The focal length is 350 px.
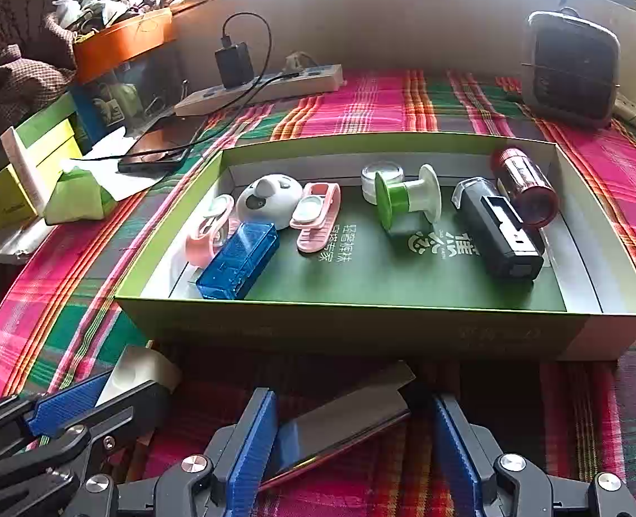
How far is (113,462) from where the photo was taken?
0.12 meters

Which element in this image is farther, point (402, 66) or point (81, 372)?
point (402, 66)

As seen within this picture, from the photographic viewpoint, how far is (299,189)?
21.8cm

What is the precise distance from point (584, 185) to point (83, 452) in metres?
0.26

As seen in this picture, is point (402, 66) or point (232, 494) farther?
point (402, 66)

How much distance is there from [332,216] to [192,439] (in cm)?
14.4

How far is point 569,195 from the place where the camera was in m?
0.17

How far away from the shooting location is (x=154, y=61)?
0.53 meters

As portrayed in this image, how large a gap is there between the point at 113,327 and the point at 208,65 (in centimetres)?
60.7

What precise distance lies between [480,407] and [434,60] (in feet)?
1.80

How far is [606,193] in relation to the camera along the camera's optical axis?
198 millimetres

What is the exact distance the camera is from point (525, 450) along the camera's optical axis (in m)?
0.10

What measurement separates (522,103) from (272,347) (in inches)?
16.17

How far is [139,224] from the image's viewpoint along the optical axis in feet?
0.88

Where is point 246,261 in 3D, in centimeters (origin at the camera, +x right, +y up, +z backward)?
(-3.7, -0.1, -17.5)

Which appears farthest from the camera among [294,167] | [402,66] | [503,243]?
[402,66]

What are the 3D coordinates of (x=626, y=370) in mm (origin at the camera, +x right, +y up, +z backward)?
(142, -46, -104)

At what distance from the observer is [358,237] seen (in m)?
0.19

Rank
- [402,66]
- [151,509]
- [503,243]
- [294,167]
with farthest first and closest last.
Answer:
[402,66], [294,167], [503,243], [151,509]

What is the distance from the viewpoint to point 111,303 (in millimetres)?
202

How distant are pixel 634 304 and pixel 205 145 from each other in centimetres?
39.6

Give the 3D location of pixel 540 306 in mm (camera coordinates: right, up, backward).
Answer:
(106, -20, -139)
